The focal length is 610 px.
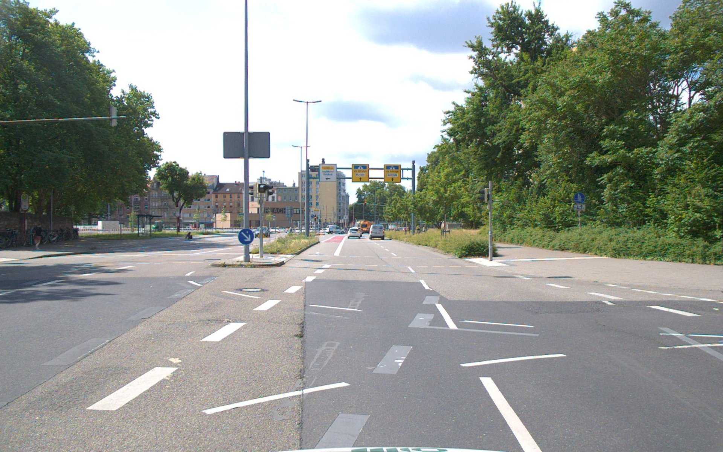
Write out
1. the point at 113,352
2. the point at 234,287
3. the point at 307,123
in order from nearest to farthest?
1. the point at 113,352
2. the point at 234,287
3. the point at 307,123

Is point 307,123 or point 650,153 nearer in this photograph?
point 650,153

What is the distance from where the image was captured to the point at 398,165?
61.7 meters

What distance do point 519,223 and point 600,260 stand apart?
65.5ft

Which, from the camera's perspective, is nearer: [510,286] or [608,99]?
[510,286]

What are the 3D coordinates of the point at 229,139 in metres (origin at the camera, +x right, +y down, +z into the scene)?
(-5.19, -2.98, 22.98)

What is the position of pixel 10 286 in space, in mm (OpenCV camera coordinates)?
(-9232, 1580, 15712)

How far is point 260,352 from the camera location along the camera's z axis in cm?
716

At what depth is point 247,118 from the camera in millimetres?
22843

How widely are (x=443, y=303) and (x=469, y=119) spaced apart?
38670 millimetres

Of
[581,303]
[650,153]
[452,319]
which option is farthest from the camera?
[650,153]

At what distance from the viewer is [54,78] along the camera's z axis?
142 feet

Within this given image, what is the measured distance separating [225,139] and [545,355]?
1802 cm

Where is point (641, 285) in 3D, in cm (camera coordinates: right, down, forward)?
(749, 164, 1662)

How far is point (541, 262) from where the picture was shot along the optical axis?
80.8 feet

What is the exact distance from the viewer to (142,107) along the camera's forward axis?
172 feet

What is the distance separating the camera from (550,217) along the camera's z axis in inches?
1515

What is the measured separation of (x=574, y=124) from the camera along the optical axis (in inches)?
1328

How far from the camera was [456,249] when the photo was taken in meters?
31.6

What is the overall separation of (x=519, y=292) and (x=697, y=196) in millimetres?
14456

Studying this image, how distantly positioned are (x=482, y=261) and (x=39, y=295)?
17.7 metres

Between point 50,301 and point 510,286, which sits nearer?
point 50,301

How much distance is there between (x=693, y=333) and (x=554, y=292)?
577cm
